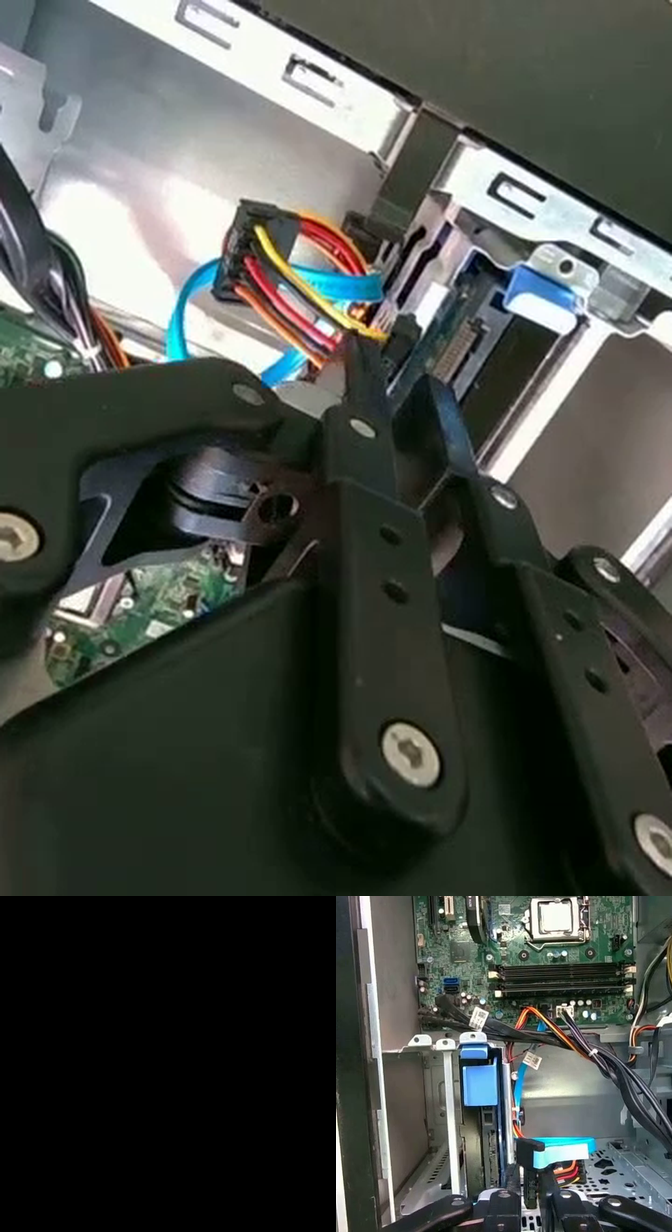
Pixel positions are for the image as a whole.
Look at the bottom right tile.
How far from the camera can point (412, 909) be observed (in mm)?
317

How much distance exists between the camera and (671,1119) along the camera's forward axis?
32.6 cm

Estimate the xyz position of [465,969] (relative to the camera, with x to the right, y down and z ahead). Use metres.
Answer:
(-0.044, -0.108, 0.317)

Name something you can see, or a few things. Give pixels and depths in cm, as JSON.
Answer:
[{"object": "disk", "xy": [490, 1137], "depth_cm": 19.1}]

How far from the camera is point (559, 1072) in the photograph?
34.2cm

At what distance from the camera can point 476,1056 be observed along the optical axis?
178mm

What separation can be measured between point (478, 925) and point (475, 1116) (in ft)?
0.56

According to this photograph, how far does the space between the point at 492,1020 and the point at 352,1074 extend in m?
0.12

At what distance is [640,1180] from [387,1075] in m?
0.24

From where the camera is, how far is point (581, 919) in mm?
310

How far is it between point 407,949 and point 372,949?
0.13m

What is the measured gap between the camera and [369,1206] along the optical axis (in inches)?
6.75

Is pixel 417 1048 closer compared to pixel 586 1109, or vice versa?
pixel 417 1048

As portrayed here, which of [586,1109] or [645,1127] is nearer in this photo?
[645,1127]

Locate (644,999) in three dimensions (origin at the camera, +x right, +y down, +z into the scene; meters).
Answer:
(0.162, -0.075, 0.314)

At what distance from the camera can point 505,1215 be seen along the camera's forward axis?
0.301 ft

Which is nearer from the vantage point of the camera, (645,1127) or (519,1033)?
(645,1127)

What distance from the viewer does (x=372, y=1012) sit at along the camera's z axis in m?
0.17
